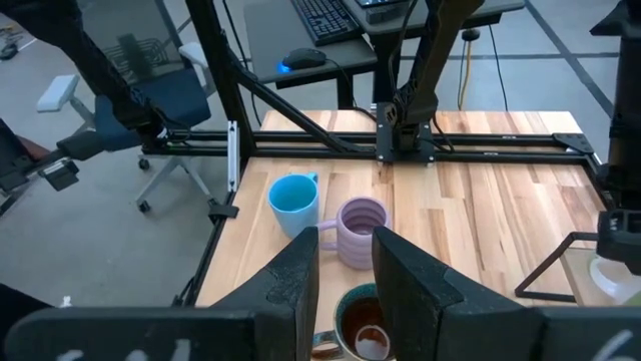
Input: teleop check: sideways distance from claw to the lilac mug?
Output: 6.3 centimeters to the right
